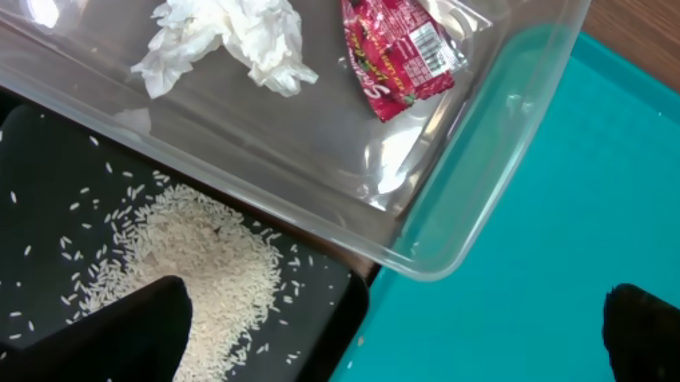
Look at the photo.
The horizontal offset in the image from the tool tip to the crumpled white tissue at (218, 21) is 10.2cm left.
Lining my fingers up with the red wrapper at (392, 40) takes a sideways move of 0.4cm left.
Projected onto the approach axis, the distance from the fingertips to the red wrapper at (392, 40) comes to 21.3cm.
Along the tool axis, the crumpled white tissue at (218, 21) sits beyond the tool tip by 18.1cm.
